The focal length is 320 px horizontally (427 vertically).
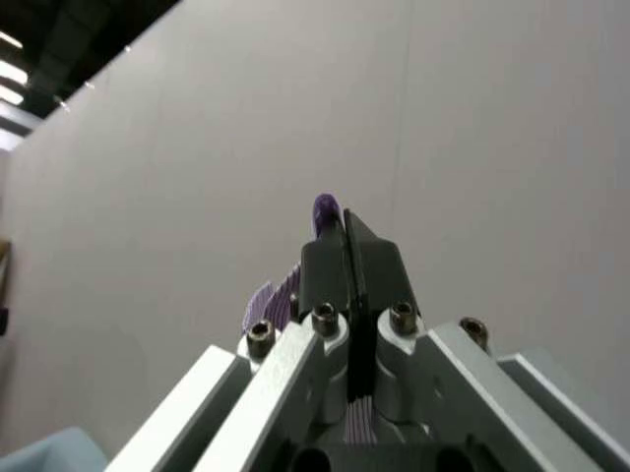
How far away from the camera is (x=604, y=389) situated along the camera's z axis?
38.2 cm

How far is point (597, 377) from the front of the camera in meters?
0.39
